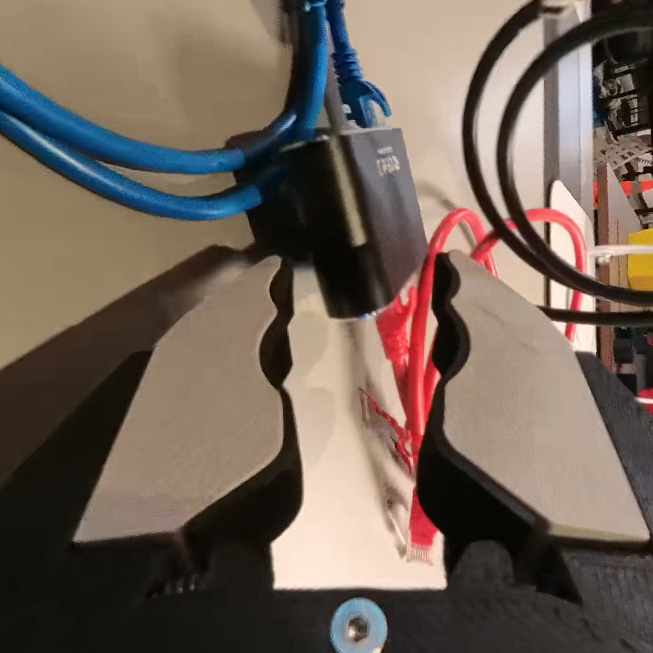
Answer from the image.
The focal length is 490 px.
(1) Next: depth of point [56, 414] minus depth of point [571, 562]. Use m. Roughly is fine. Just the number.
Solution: 0.05
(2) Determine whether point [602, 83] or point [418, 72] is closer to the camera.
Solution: point [418, 72]
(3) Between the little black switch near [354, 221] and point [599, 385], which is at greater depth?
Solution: little black switch near [354, 221]
